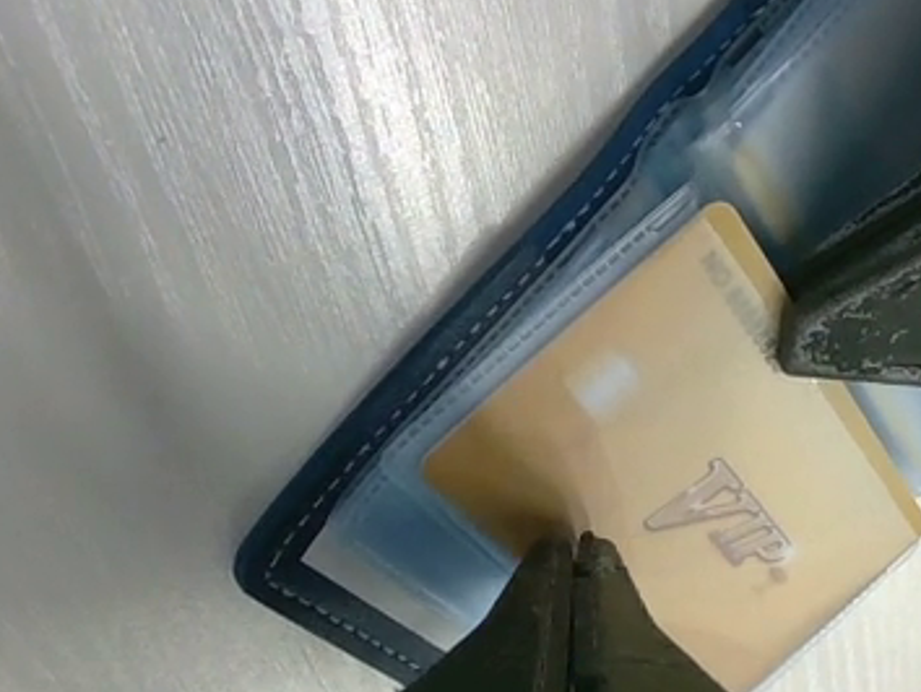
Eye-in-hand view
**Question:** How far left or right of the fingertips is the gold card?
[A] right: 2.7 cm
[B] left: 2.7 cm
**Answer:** A

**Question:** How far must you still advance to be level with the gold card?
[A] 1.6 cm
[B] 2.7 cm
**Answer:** A

